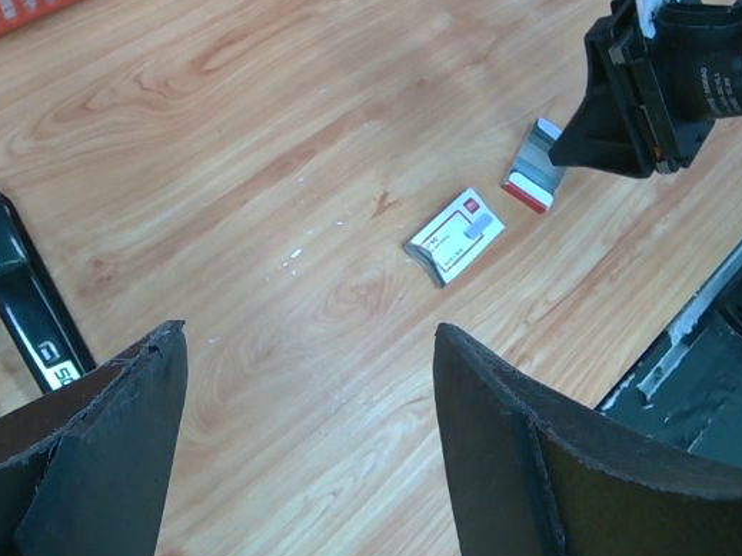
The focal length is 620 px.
breadth of the small labelled box at pixel x=465, y=227 (millimeters):
39
